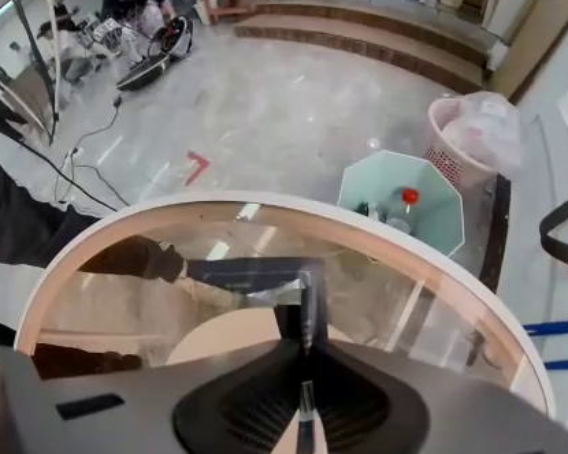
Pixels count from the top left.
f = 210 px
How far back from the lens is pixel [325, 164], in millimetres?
~694 mm

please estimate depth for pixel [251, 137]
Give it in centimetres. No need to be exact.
~80 cm

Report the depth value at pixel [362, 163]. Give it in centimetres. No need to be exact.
~35 cm

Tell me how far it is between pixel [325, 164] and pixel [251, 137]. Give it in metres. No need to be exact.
~0.33 m

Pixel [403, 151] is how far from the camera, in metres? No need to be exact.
~0.68 m

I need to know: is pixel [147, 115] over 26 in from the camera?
yes

